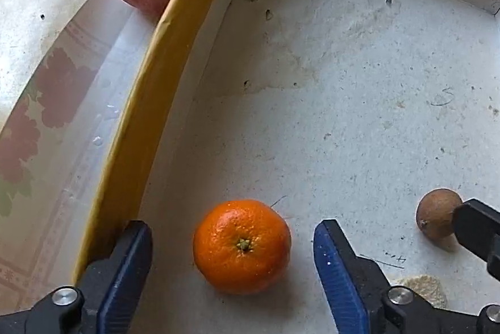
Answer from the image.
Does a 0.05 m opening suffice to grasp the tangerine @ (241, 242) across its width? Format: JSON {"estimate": true}
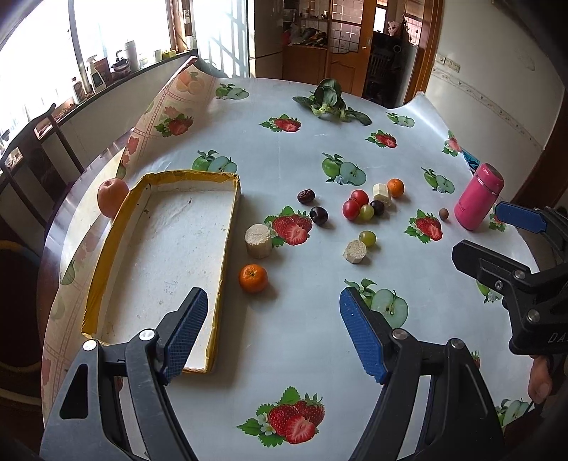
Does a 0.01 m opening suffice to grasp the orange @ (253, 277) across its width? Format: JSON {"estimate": false}
